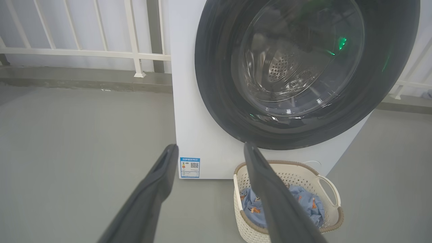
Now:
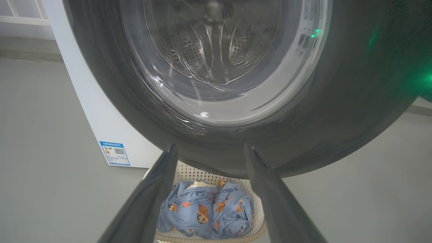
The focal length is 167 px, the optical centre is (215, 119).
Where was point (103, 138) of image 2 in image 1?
[185, 154]
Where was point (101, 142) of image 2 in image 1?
[181, 158]
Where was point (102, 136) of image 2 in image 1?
[186, 152]
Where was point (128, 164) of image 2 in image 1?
[197, 176]
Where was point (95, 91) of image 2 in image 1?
[191, 114]
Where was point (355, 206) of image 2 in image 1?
[391, 199]
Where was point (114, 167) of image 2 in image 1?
[184, 181]
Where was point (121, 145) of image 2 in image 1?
[198, 159]
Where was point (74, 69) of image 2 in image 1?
[179, 97]
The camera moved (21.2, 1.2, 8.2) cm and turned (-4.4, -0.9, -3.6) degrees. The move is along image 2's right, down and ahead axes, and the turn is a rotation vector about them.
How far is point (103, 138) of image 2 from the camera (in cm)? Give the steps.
In image 1: (185, 154)
Lens distortion: small
Corrected for the turn = (185, 154) rotated by (4.4, 0.9, 3.6) degrees = (186, 139)
Shift in x = 186 − 103 = 83 px
Pixels from centre = 186 − 215 = -29 px
Depth = (focal length × move right − pixels from centre × move ahead) / shift = (167 × 21.2 − (-29) × 8.2) / 83 = (3540.4 − (-237.8)) / 83 = 3778.2 / 83 = 45.5 cm
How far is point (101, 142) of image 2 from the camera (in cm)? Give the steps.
In image 1: (181, 158)
Lens distortion: small
Corrected for the turn = (181, 158) rotated by (4.4, 0.9, 3.6) degrees = (182, 143)
Shift in x = 182 − 101 = 81 px
Pixels from centre = 182 − 215 = -33 px
Depth = (focal length × move right − pixels from centre × move ahead) / shift = (167 × 21.2 − (-33) × 8.2) / 81 = (3540.4 − (-270.6)) / 81 = 3811 / 81 = 47.0 cm
